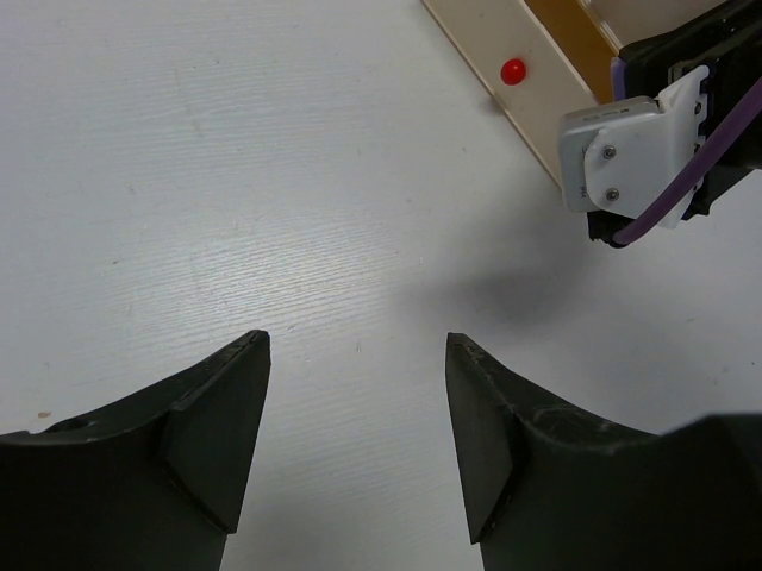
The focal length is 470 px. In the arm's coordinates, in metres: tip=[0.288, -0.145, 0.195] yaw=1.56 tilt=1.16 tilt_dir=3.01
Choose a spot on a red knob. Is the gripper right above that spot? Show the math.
Red knob: at (514, 70)
Spot straight below the gripper: (295, 380)
Error right in the picture ≈ 0.153 m
Error up in the picture ≈ 0.237 m
Picture right, in the arm's axes = (cos(yaw), sin(yaw)) = (cos(1.56), sin(1.56)) = (0.011, 1.000)
Picture up, in the arm's axes = (-sin(yaw), cos(yaw)) = (-1.000, 0.011)
Move = error right × picture right + error up × picture up = 0.153 × (0.011, 1.000) + 0.237 × (-1.000, 0.011) = (-0.235, 0.156) m
Goal = tip + move = (0.288, -0.145) + (-0.235, 0.156) = (0.053, 0.011) m
Length of the move = √((-0.235)² + 0.156²) = 0.282 m
Lined up (within 0.02 m)? 0.282 ≥ 0.02, so no
